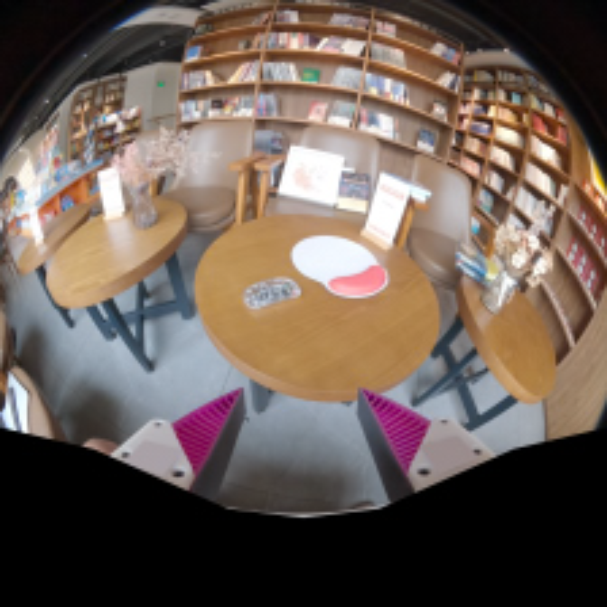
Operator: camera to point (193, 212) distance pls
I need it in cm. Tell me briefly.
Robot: Somewhere near 92.0 cm.
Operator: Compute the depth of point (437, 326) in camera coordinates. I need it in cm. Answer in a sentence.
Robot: The depth is 49.8 cm.
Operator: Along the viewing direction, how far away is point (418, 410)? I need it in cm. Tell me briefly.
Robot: Estimated at 87.5 cm.
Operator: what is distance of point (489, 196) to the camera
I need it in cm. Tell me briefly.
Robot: 220.5 cm, roughly.
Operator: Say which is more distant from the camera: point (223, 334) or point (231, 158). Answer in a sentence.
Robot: The farther one is point (231, 158).
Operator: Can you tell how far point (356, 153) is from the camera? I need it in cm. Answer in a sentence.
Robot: I'd say 107.8 cm.
